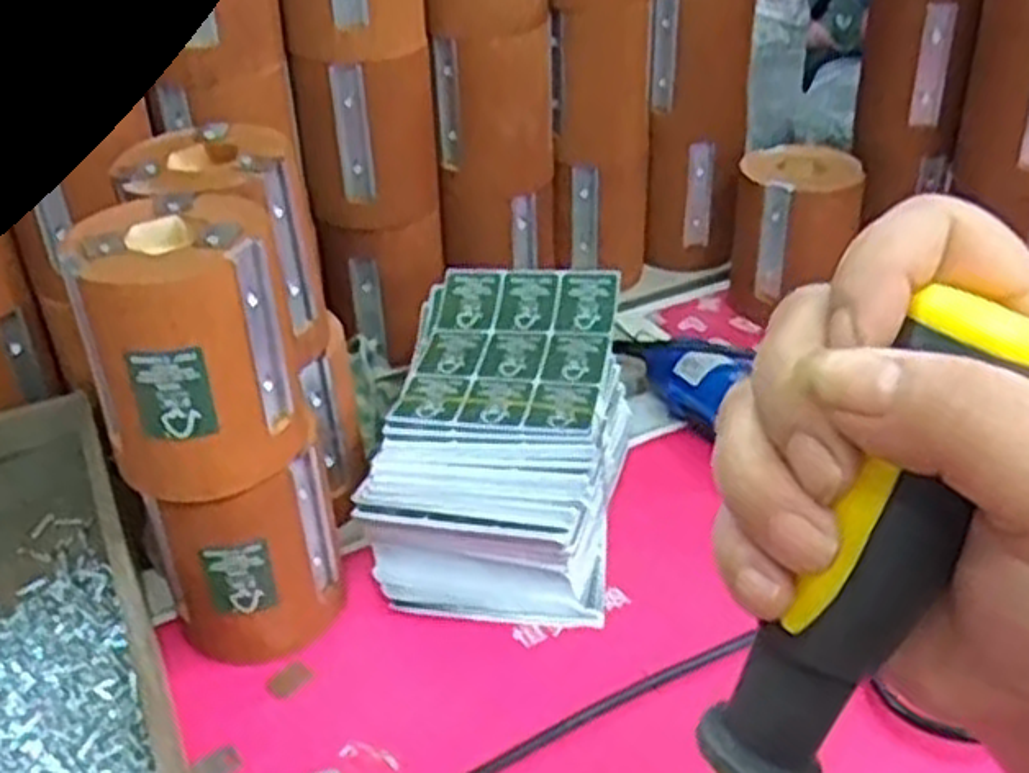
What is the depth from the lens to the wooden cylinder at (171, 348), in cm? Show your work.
Edges: (151, 199), (216, 500)
Actual span across the view ≈ 12.3 cm
Span in the image = √((216 - 151)² + (500 - 199)²) = 308 px
Focal length ≈ 1090 px
Distance = focal length · actual span / span in the image = 1090 · 12.3 / 308 = 43.5 cm
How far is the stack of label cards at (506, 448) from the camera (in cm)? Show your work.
Edges: (495, 269), (495, 622)
Actual span across the view ≈ 18.6 cm
Span in the image = 622 - 269 = 353 px
Distance = focal length · actual span / span in the image = 1090 · 18.6 / 353 = 57.4 cm
